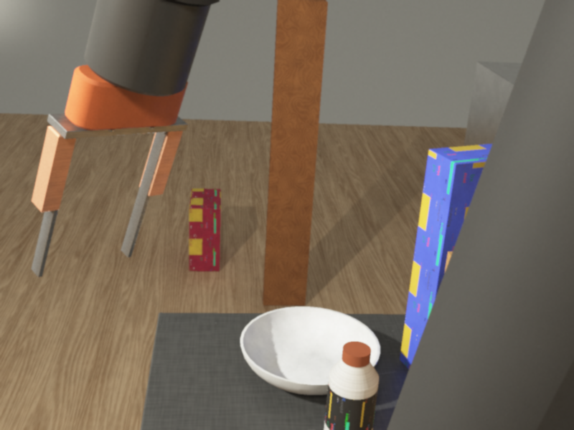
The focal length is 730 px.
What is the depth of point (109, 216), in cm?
357.7
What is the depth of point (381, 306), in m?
2.915
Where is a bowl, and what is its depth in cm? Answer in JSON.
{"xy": [301, 346], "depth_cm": 94.6}
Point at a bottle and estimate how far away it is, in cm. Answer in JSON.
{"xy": [351, 390], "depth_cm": 74.9}
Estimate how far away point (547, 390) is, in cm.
20.3
